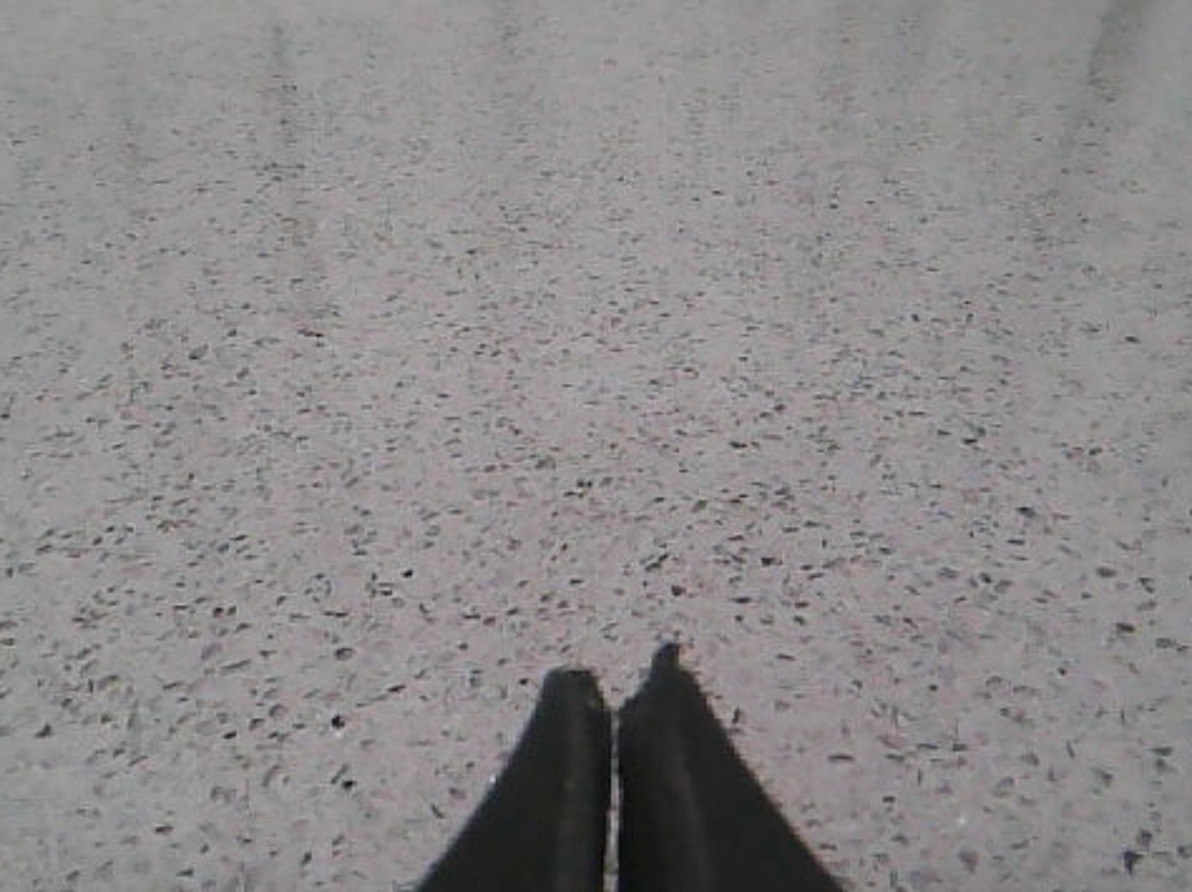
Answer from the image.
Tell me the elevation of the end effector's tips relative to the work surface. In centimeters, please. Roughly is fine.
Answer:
roughly 5 centimeters
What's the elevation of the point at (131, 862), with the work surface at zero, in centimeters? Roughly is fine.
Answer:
roughly 0 centimeters
